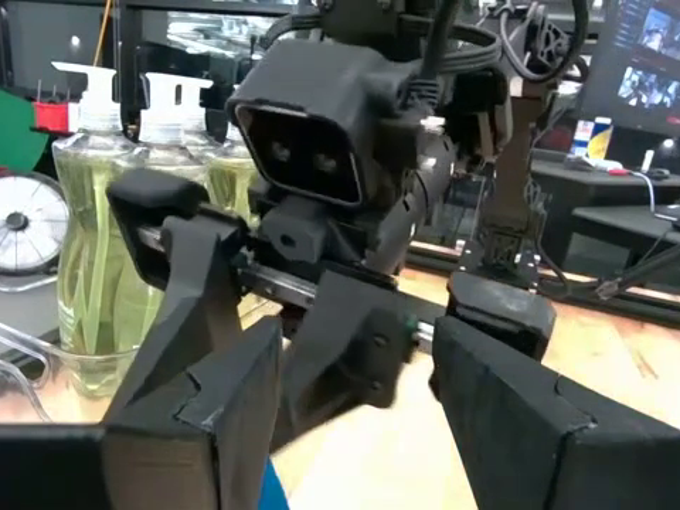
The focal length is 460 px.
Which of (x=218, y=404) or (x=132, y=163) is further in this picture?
(x=132, y=163)

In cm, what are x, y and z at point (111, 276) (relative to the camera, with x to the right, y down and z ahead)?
(-16.5, 1.6, 32.1)

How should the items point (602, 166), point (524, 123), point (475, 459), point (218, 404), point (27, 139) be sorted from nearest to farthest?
point (218, 404)
point (475, 459)
point (524, 123)
point (602, 166)
point (27, 139)

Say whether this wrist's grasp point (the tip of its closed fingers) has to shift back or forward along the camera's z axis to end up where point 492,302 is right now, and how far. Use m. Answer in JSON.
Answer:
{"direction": "forward", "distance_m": 0.034}

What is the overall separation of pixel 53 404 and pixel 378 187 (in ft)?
1.07

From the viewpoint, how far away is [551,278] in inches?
30.33

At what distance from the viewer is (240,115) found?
0.16 metres

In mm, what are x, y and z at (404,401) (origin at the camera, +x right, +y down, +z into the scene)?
(59, 135, 423)

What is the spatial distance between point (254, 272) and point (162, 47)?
4312 millimetres

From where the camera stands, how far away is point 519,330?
0.14m

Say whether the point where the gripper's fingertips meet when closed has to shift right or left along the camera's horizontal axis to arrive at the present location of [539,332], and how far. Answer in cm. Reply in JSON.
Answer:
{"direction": "right", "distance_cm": 5.4}

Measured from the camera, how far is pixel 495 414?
76 millimetres

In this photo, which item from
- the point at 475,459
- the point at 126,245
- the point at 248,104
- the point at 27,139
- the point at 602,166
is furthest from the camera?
the point at 27,139

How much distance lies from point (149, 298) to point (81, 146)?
0.12m

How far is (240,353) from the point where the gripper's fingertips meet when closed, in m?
0.04

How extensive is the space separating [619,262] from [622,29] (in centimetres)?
59.6

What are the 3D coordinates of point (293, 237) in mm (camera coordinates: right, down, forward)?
(-18, -7, 181)

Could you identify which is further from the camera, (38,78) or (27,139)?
(38,78)

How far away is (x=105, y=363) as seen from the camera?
317 millimetres

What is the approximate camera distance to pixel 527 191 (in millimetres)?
646

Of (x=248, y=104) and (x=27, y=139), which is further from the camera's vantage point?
(x=27, y=139)

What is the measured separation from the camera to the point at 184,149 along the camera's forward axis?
31.0cm

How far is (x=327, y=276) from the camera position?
157 millimetres

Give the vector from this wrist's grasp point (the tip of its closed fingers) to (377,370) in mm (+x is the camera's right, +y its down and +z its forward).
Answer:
(8, 20, 52)

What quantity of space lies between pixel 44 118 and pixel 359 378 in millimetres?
3923

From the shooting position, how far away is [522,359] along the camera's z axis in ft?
0.27

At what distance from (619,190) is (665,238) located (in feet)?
0.91
